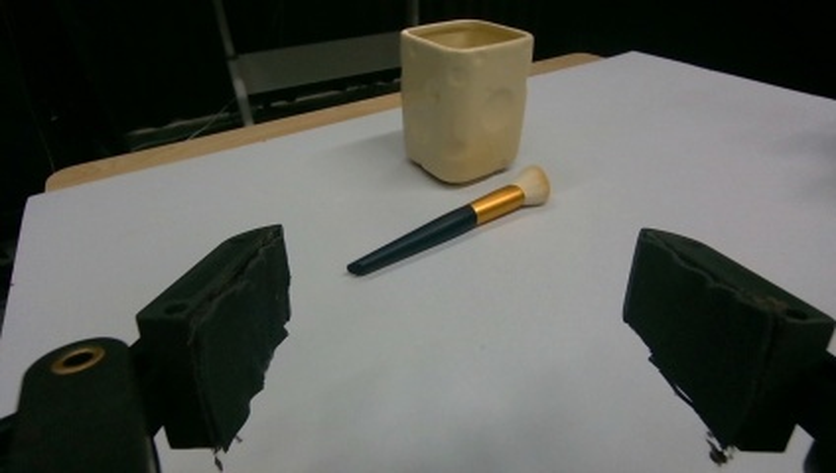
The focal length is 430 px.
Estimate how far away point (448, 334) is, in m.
0.237
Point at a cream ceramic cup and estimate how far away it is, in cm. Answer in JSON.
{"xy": [466, 56], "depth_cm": 29.1}
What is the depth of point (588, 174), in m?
0.378
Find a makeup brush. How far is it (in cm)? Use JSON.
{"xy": [527, 192], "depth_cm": 32.4}
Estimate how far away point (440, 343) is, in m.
0.232
